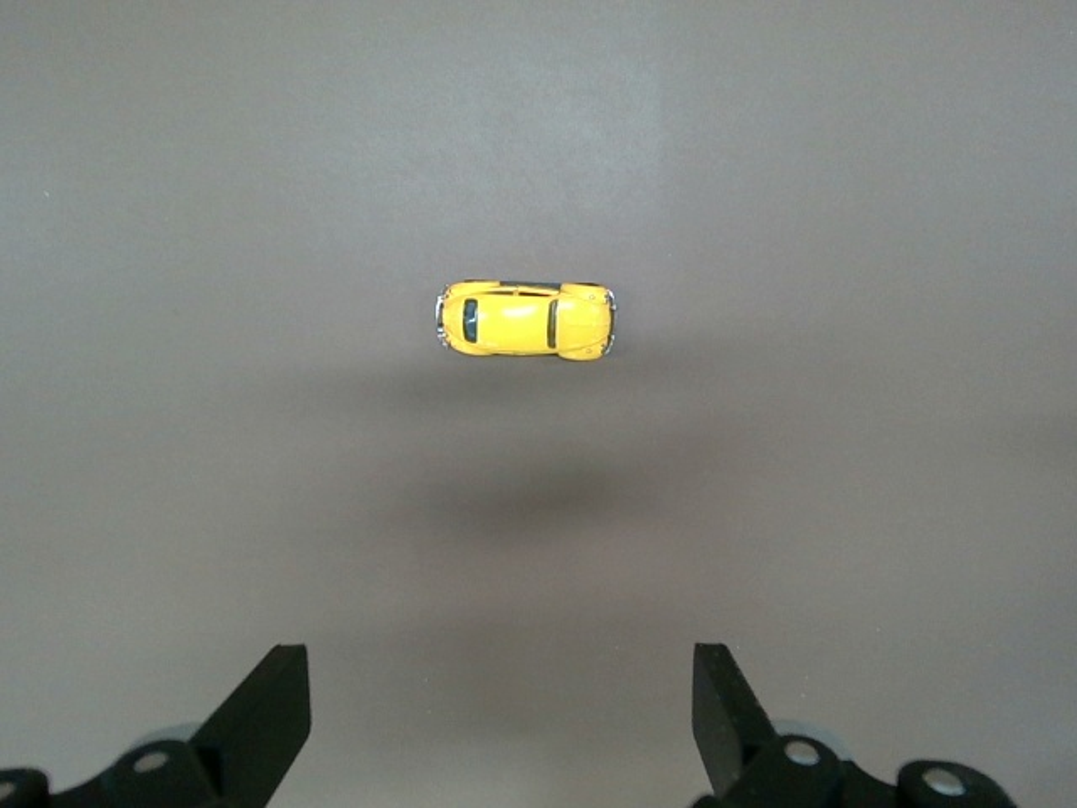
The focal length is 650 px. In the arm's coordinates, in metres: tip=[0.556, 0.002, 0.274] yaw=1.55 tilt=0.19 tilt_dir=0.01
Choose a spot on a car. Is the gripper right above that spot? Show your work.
Car: at (525, 318)
Going straight down, the gripper lands at: (525, 390)
Offset right in the picture ≈ 0.003 m
Offset up in the picture ≈ 0.052 m
Picture right, in the arm's axes = (cos(yaw), sin(yaw)) = (cos(1.55), sin(1.55)) = (0.021, 1.000)
Picture up, in the arm's axes = (-sin(yaw), cos(yaw)) = (-1.000, 0.021)
Move = offset right × picture right + offset up × picture up = 0.003 × (0.021, 1.000) + 0.052 × (-1.000, 0.021) = (-0.052, 0.004) m
Goal = tip + move = (0.556, 0.002) + (-0.052, 0.004) = (0.504, 0.006) m
Distance to move = √((-0.052)² + 0.004²) = 0.052 m
Lined up (within 0.02 m)? 0.052 ≥ 0.02, so no
